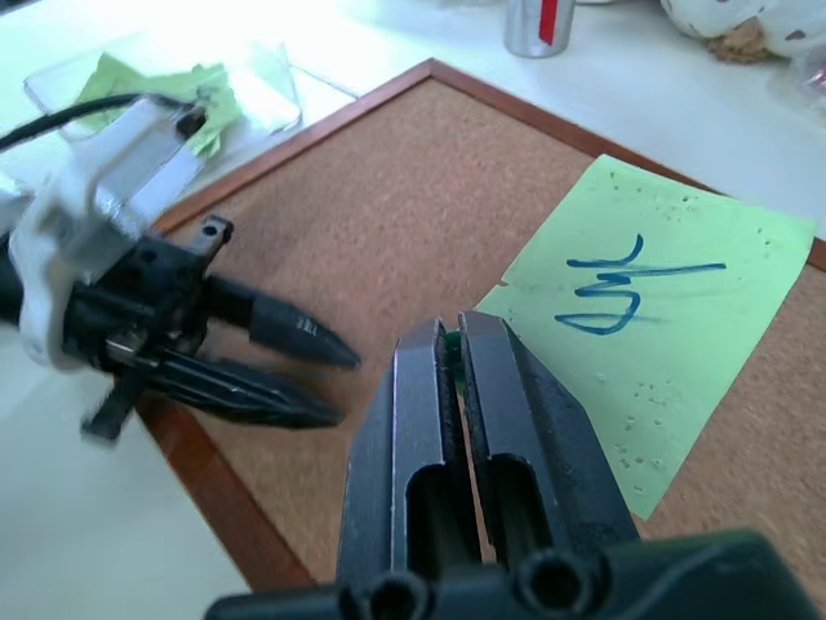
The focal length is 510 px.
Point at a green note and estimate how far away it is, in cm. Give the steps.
Location: (652, 283)
Edges: (527, 244), (736, 375)
Apparent size = sqrt((736 - 527)^2 + (375 - 244)^2) = 247 px
Actual size: about 11.7 cm
Distance = focal length * actual size / apparent size = 510 * 11.7 / 247 = 24.2 cm
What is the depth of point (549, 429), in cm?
6.6
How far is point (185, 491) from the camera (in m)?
0.212
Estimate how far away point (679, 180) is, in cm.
30.9
